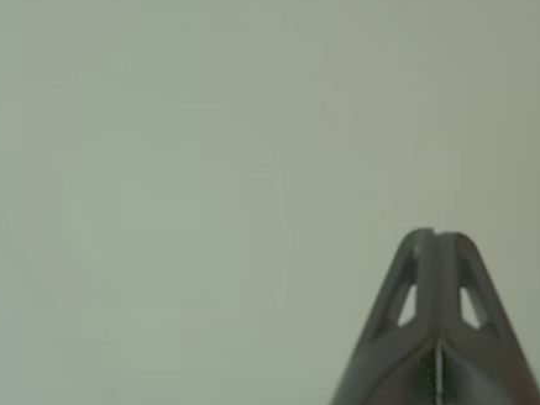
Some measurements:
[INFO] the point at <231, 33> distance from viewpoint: 68.3 centimeters
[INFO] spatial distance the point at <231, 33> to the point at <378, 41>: 15.9 centimeters
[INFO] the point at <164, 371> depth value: 93.8 centimeters
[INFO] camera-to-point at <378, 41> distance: 66.5 centimeters
